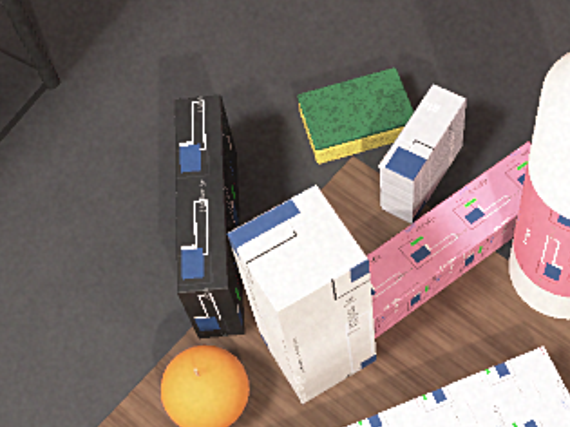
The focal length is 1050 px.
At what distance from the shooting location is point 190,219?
0.784 metres

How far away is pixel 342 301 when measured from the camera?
68.4cm

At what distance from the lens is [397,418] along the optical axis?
0.750m

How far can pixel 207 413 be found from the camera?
75.0cm

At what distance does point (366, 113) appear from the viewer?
890 millimetres

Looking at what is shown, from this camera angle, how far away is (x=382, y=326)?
80.6 cm

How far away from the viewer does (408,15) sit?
97.0cm

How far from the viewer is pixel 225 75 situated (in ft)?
3.143

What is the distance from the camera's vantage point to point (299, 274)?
654 mm

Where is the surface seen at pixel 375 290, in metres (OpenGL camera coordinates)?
(0.069, -0.058, -0.794)
